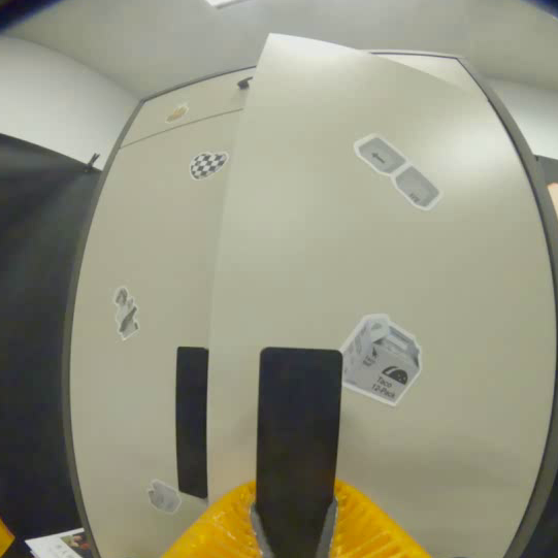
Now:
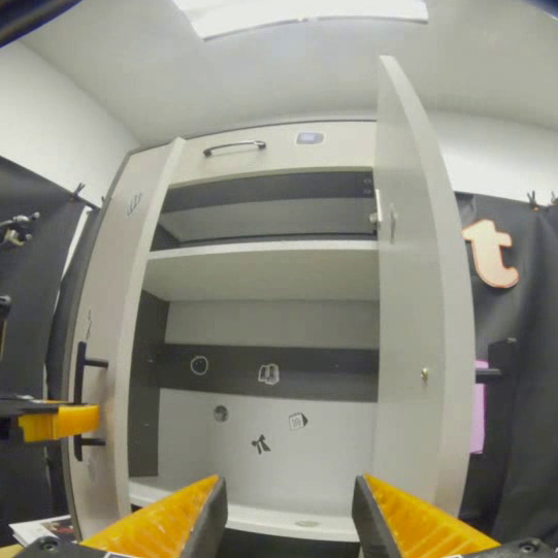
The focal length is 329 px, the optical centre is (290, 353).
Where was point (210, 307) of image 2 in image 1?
hidden
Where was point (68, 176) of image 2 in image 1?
[80, 148]
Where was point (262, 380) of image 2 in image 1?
hidden
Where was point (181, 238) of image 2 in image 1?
hidden
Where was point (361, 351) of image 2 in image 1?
hidden
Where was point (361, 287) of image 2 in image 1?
hidden
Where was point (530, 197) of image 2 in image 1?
out of view
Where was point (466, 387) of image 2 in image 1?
moved
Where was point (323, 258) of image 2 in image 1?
hidden
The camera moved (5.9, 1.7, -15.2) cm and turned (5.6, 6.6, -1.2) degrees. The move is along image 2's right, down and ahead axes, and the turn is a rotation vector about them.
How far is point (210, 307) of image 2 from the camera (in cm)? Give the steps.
Same point in image 1: hidden, so can't triangulate
Estimated depth ≈ 77.5 cm
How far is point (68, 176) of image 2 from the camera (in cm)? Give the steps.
Same point in image 1: (80, 148)
Lens distortion: too large to triangulate
Estimated depth ≈ 107.1 cm
